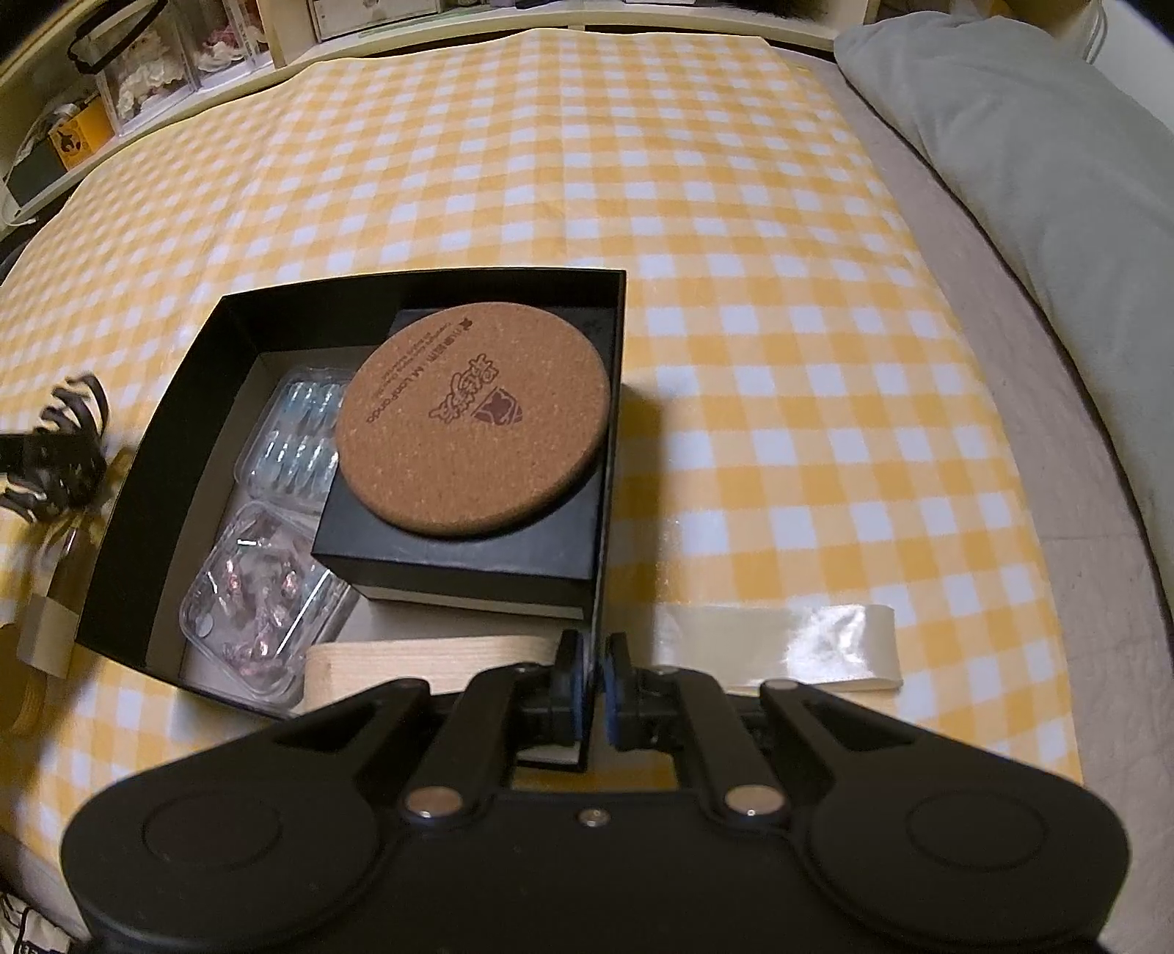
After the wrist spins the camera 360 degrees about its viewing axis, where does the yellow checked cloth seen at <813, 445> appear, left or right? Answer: Right.
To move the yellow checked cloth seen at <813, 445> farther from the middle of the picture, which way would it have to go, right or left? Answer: Right.
